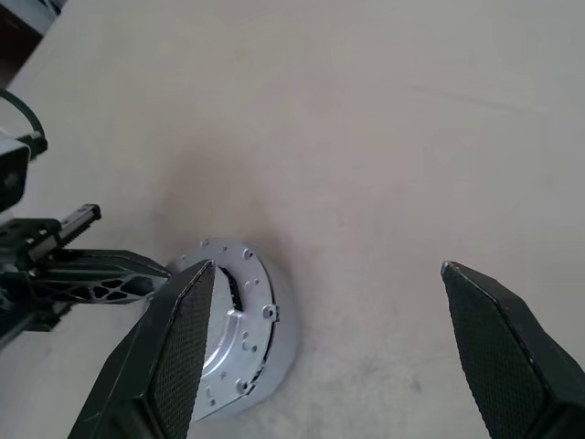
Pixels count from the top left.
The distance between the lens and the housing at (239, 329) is 0.165m.
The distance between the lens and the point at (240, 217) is 0.230m.
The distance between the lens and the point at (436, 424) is 0.140m.
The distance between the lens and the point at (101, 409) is 0.057m.
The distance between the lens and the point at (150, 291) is 0.188m.
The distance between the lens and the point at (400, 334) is 0.160m.
